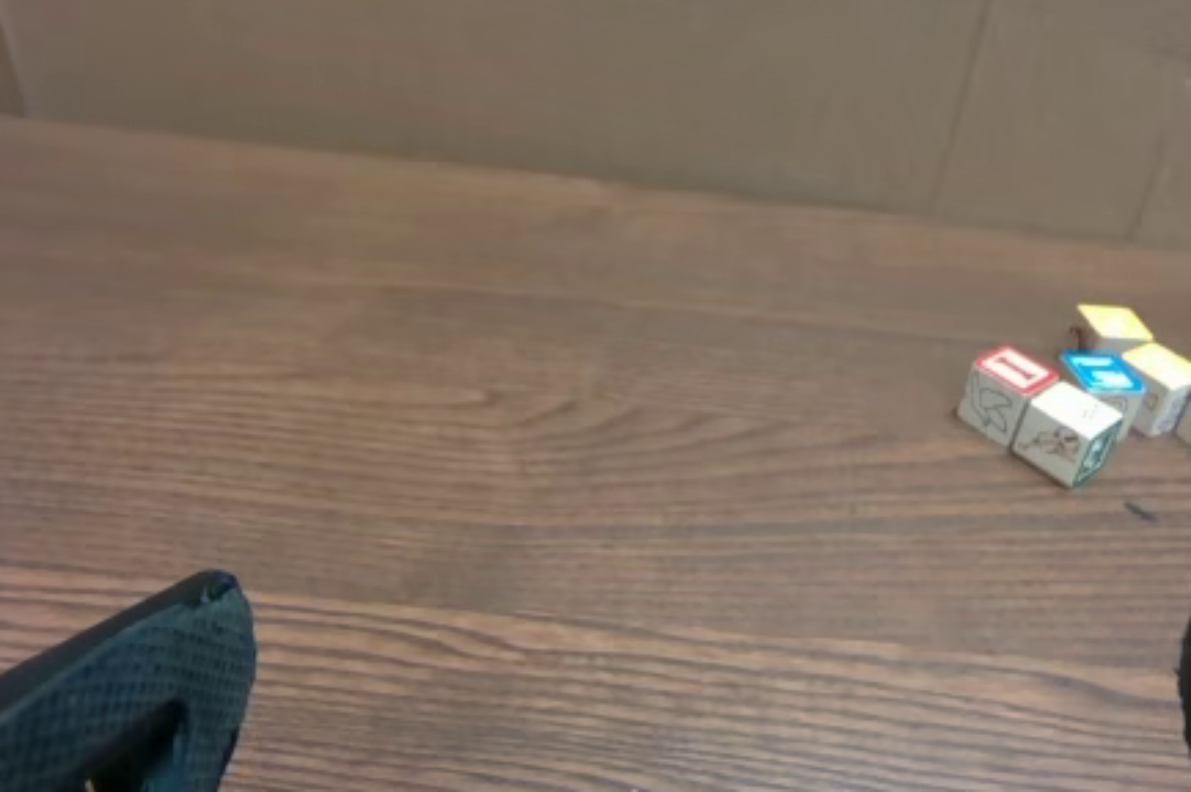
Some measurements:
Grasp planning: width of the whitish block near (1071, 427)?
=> 3.9 centimetres.
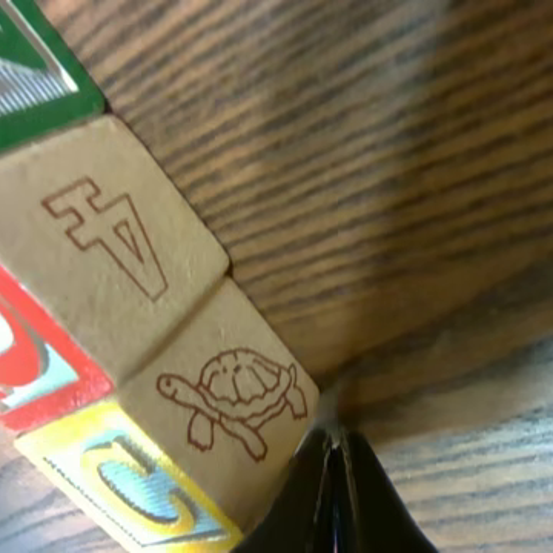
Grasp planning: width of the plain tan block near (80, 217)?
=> 3.0 centimetres.
